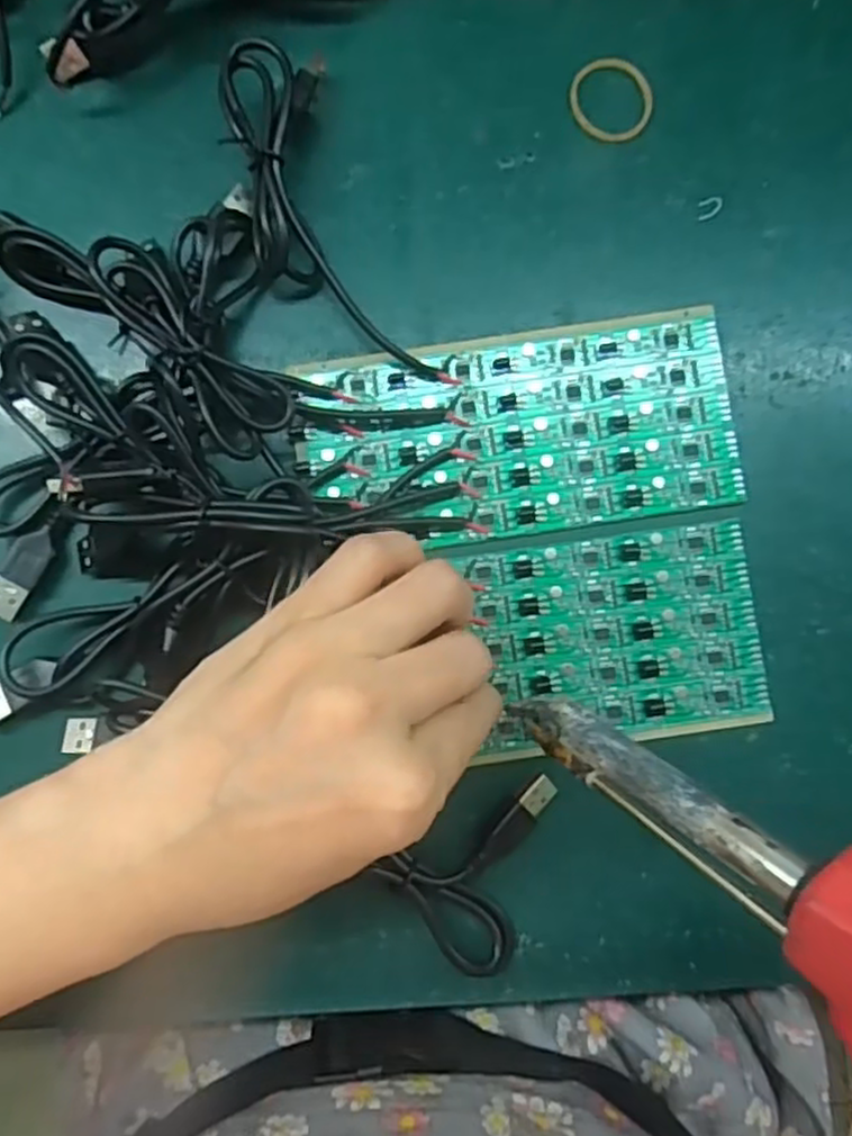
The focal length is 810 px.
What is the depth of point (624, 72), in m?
0.29
